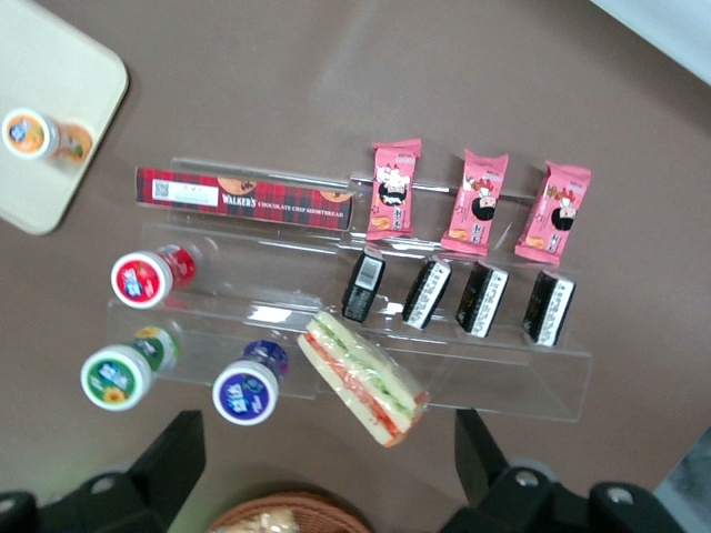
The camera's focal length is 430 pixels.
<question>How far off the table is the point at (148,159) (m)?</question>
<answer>0.000 metres</answer>
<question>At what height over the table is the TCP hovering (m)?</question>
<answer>0.438 metres</answer>
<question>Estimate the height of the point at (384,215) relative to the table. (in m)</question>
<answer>0.066 metres</answer>
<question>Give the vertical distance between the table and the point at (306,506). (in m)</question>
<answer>0.050 metres</answer>
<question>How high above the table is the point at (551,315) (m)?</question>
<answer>0.143 metres</answer>
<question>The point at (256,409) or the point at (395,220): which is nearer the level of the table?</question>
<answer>the point at (395,220)</answer>
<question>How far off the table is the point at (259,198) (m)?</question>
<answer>0.110 metres</answer>
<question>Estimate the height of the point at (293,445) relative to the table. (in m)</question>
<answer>0.000 metres</answer>
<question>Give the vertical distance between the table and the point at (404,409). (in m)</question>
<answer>0.248 metres</answer>
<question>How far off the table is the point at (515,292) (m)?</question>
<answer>0.031 metres</answer>
